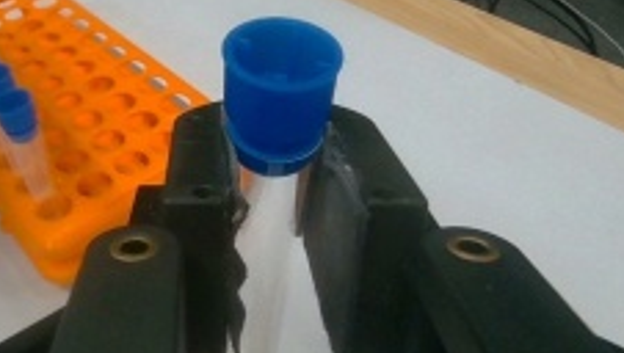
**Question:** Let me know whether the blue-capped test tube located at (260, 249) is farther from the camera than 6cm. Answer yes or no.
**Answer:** Yes

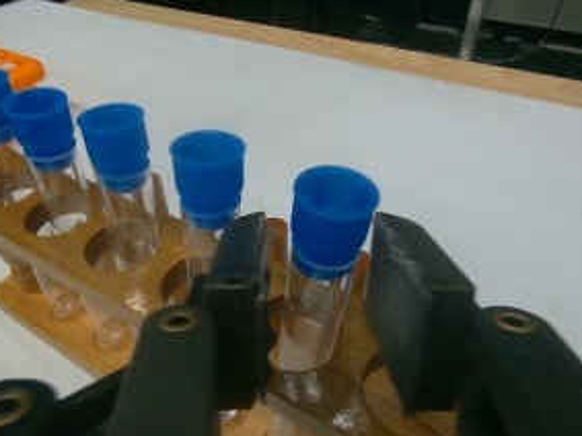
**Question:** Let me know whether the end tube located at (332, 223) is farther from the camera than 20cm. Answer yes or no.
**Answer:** No

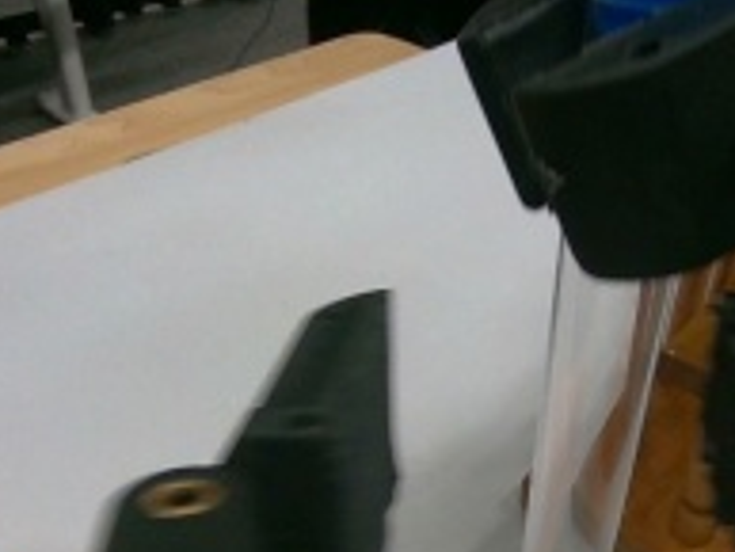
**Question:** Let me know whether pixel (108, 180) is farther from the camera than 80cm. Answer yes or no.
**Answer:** No

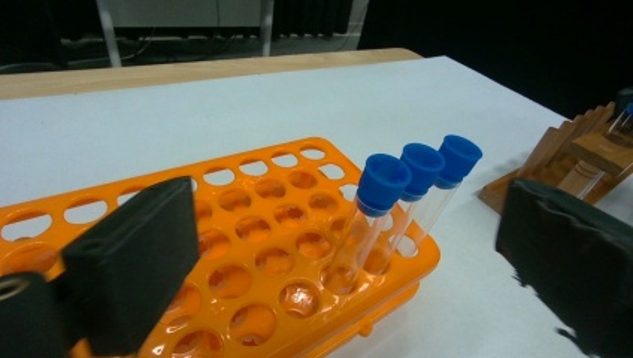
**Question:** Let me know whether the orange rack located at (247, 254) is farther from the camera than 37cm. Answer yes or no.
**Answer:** No

